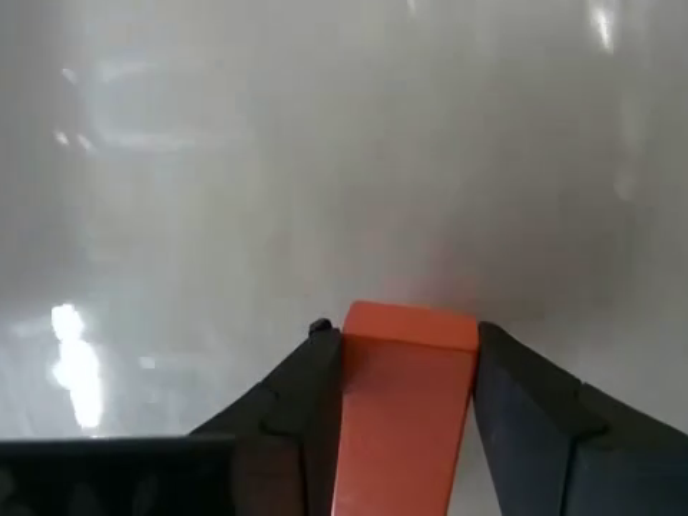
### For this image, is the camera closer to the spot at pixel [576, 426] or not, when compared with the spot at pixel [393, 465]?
yes

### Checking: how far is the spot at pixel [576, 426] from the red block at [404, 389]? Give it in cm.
About 4.0 centimeters apart.

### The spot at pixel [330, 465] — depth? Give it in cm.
8.2 centimeters or so.

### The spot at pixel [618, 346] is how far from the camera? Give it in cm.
That's 10.8 centimeters.

